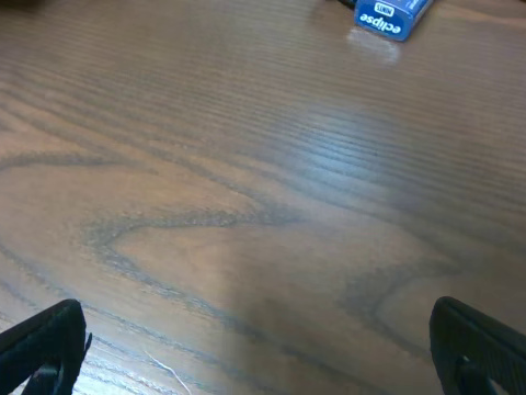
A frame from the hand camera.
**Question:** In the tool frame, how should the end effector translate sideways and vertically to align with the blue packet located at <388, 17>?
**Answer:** The gripper should go 0.089 m right and 0.082 m up.

